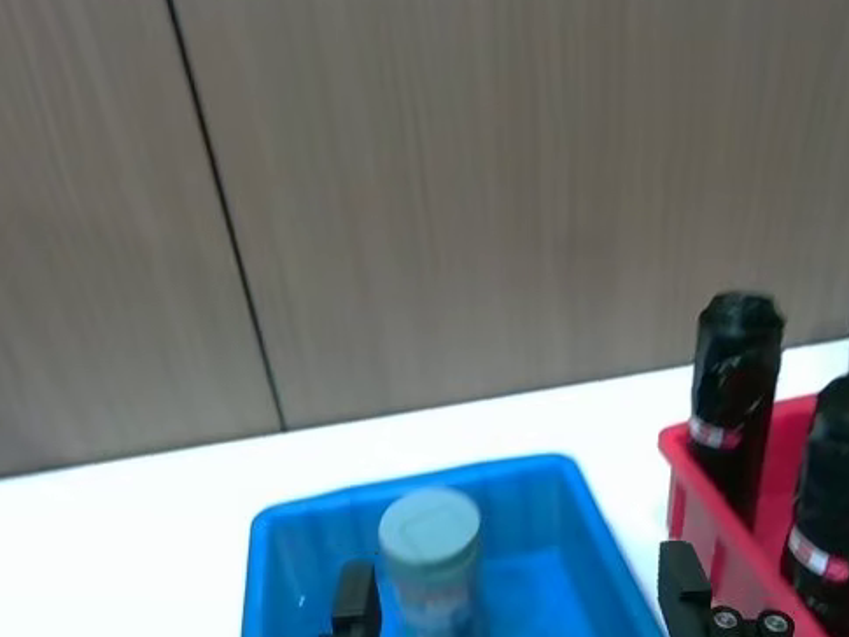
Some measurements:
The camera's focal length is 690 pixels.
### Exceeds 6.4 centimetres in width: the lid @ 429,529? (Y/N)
N

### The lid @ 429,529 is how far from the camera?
Close to 31.9 centimetres.

